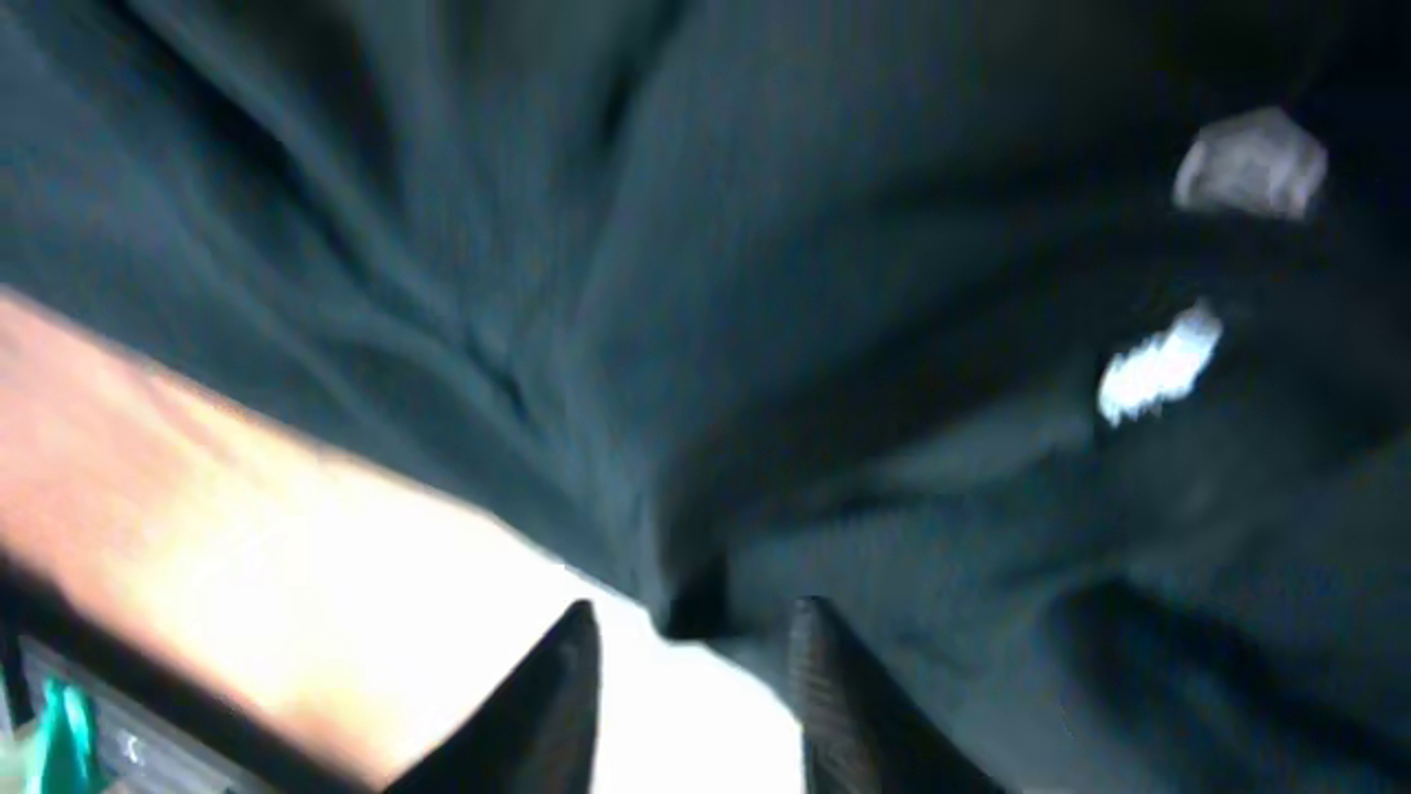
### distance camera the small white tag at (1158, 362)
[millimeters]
approximately 137 millimeters

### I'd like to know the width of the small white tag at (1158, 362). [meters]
approximately 0.013 meters

